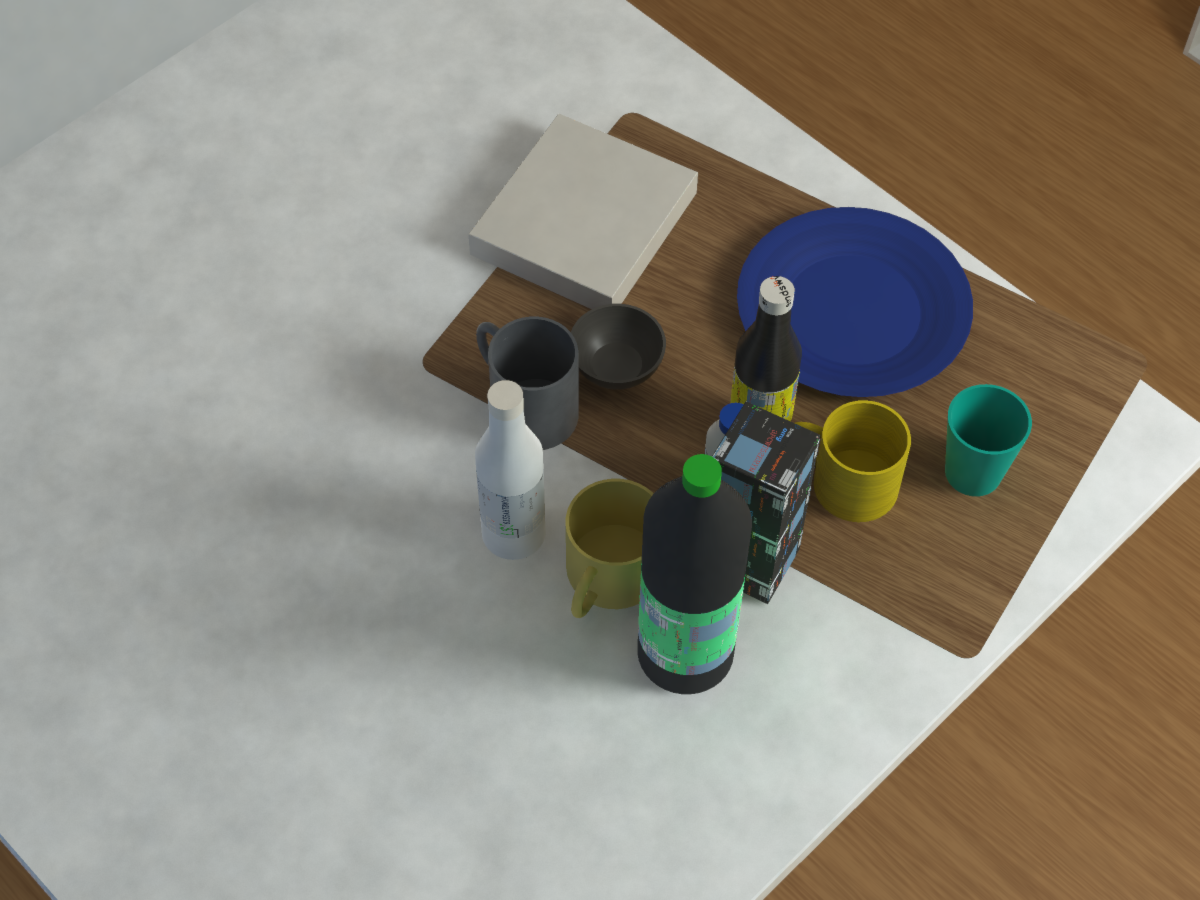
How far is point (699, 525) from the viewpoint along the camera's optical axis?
1582 millimetres

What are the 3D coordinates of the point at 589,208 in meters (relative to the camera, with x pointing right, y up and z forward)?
(-0.011, 0.247, 2.049)

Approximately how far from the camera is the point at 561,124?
2.109m

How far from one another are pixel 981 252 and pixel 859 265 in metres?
1.233

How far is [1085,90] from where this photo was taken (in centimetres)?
341.4

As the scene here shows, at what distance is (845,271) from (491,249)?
14.21 inches

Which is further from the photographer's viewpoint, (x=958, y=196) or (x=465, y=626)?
(x=958, y=196)

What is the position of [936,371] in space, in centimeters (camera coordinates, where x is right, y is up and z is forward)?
(32.9, 7.7, 196.1)

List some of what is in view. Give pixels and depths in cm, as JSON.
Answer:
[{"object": "bottle", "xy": [510, 477], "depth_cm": 175.1}, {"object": "box", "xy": [770, 489], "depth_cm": 168.6}]

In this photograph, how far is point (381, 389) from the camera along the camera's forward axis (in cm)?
197.2

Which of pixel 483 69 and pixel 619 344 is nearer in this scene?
pixel 619 344

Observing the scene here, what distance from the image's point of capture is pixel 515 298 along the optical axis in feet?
6.664

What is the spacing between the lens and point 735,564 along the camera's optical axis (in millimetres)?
1620

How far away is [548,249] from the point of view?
2.021 metres

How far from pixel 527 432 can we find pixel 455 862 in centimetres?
37.3

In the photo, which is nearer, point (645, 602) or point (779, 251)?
point (645, 602)

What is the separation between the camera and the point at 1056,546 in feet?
6.175

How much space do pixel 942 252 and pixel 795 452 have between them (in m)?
0.437
